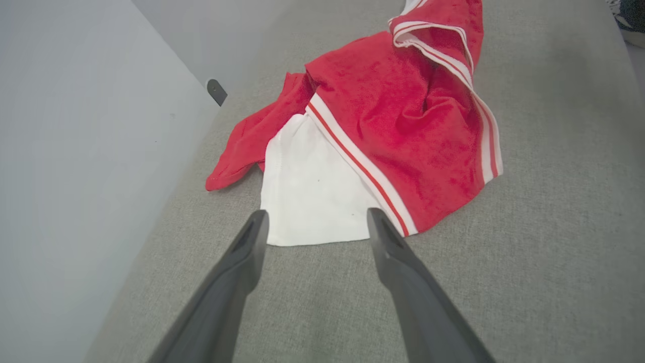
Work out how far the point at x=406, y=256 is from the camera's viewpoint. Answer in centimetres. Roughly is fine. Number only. 8
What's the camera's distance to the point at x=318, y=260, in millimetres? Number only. 205
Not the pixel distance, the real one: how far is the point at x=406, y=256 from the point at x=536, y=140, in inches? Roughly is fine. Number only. 9
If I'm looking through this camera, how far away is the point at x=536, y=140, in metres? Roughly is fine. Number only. 0.22
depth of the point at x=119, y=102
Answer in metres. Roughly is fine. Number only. 0.40
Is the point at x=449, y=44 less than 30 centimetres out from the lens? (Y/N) Y
